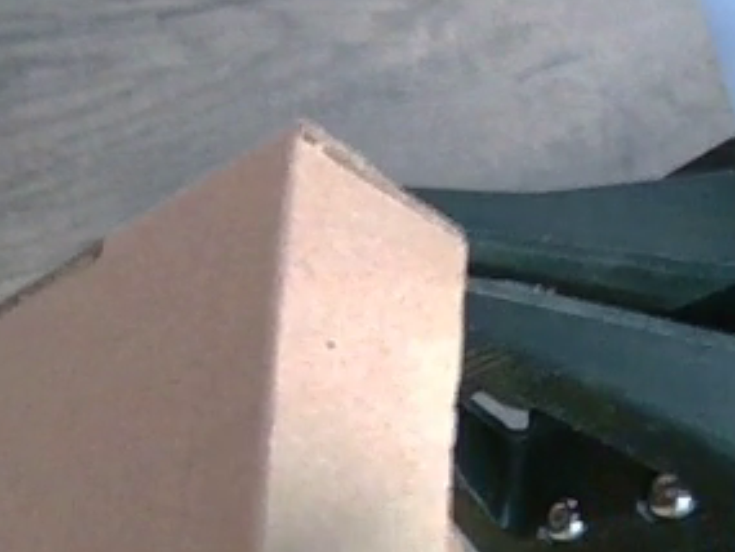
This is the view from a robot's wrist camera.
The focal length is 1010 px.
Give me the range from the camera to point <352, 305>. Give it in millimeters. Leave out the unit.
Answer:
113
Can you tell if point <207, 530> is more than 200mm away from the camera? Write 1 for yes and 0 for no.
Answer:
0
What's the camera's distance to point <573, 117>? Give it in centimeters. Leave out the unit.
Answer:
46.9
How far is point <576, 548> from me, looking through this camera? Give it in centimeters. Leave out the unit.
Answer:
15.9
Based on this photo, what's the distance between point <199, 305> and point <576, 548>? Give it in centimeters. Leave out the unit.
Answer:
7.8
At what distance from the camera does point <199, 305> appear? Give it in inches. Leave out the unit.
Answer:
4.5
